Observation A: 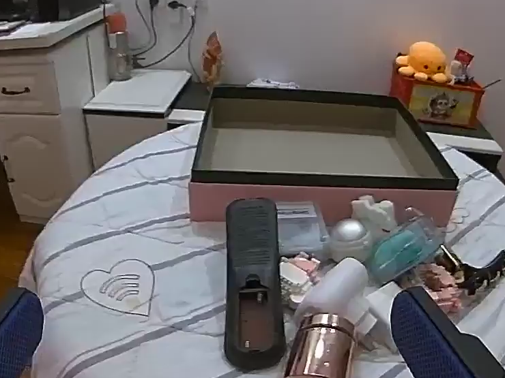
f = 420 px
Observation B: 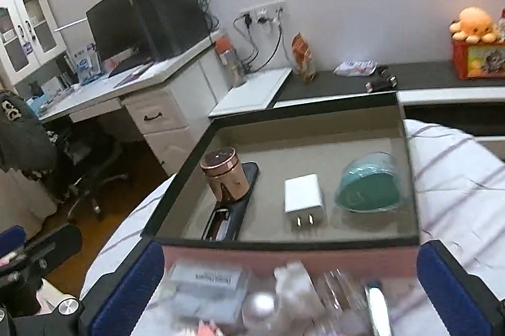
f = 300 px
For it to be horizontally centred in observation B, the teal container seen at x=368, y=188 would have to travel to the left.
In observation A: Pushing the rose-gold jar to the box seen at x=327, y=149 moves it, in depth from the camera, farther
